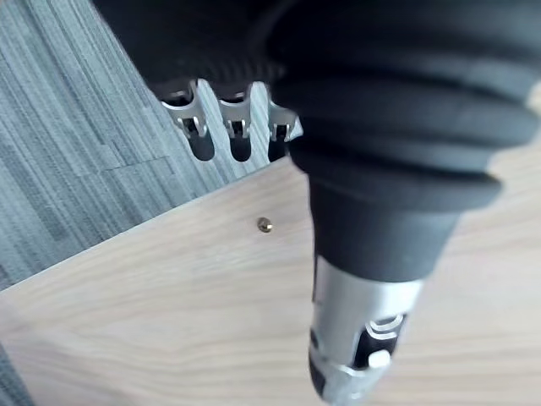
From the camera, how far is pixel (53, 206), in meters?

0.565m from the camera.

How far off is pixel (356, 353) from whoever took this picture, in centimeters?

I'd estimate 6.9cm.

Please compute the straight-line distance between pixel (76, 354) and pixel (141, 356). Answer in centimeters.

approx 13.5cm

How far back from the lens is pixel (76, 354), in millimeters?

Somewhere near 292mm.

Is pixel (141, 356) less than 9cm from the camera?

No

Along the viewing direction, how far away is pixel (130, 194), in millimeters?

Roughly 720mm.

